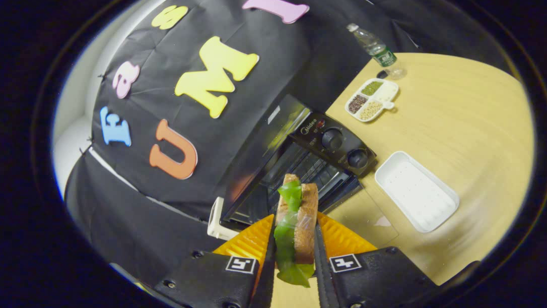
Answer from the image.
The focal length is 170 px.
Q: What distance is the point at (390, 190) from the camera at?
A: 22.6 cm
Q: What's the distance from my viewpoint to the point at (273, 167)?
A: 26.4 cm
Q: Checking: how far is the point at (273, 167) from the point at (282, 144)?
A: 4.7 cm
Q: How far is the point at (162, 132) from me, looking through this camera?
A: 67.8 cm
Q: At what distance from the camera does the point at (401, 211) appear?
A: 19.1 cm
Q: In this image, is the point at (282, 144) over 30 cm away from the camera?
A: no
